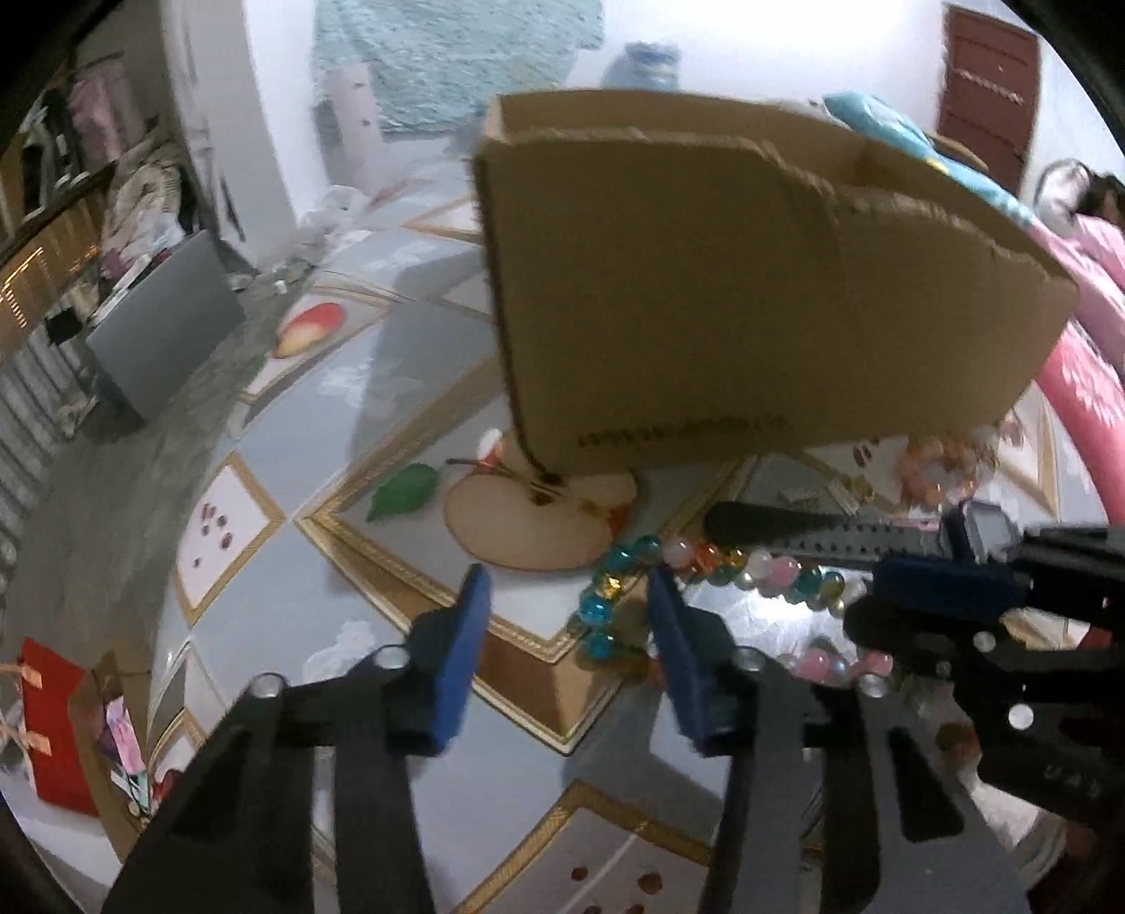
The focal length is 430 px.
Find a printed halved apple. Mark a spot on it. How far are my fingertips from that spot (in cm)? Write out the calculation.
Where the fingertips would meet: pixel (562, 586), depth ≈ 13.1 cm
Printed halved apple: pixel (513, 515), depth ≈ 14.9 cm
Forward = object depth - fingertip depth = 14.9 - 13.1 = 1.8 cm
Right of the fingertips ≈ -1.7 cm
Down from the fingertips ≈ -2.0 cm
Straight-line distance = √(forward² + right² + down²) = √(1.8² + (-1.7)² + (-2.0)²) = 3.2 cm
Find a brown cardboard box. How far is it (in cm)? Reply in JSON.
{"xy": [716, 277], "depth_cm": 9.1}
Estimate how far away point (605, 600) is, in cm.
12.5
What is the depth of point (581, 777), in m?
0.10
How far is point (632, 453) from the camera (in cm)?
14.8
